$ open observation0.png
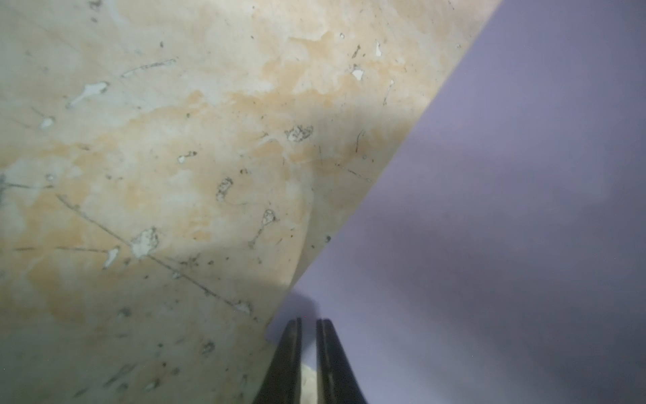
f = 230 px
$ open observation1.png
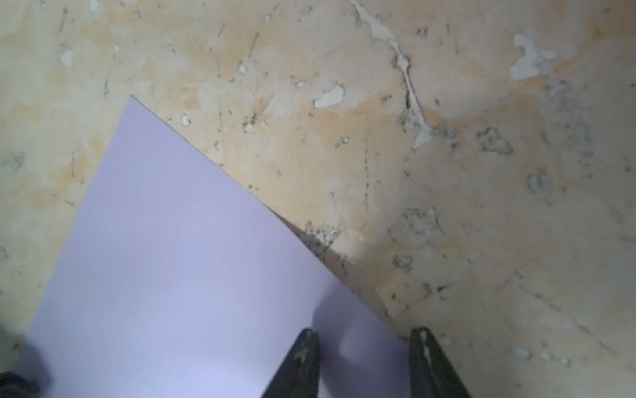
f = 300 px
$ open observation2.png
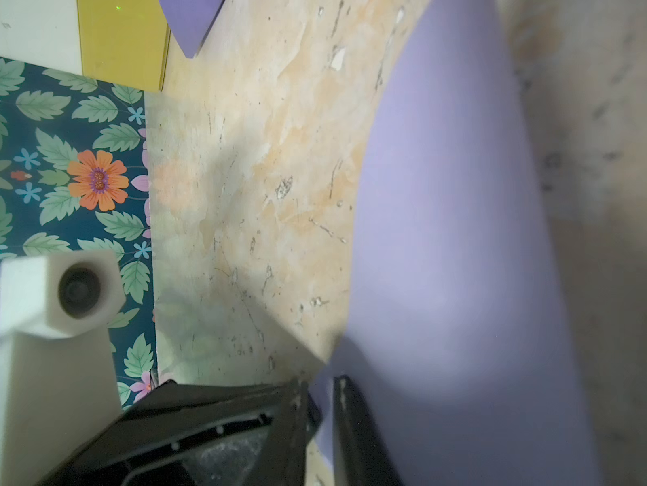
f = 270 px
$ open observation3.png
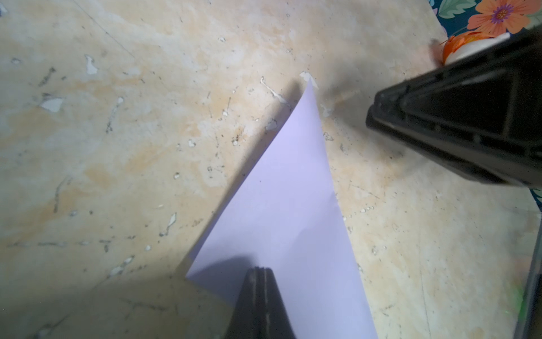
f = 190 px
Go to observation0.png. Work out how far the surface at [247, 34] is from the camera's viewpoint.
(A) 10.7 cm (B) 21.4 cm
A
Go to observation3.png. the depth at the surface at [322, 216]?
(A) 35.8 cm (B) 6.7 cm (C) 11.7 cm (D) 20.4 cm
C
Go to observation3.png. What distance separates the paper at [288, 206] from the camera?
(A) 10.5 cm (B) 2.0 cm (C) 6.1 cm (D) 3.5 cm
A
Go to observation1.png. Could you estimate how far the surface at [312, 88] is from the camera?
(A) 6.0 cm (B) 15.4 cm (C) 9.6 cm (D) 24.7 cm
C
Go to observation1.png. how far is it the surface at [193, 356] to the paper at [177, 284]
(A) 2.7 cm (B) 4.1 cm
A
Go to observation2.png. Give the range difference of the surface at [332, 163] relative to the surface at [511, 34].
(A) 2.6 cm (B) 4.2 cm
B
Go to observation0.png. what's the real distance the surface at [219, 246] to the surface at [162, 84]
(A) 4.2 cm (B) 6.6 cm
B
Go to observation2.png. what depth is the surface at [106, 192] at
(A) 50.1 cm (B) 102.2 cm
A
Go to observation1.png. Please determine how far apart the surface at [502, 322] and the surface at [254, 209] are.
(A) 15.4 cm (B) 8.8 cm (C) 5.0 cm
B
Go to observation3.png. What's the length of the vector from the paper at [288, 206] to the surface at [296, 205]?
0.6 cm
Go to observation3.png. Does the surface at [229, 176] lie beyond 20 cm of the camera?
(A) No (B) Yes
A
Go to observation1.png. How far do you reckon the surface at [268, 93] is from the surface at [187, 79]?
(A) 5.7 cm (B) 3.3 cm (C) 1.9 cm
B
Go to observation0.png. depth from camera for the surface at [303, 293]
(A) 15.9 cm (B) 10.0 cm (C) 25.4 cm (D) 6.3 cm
B
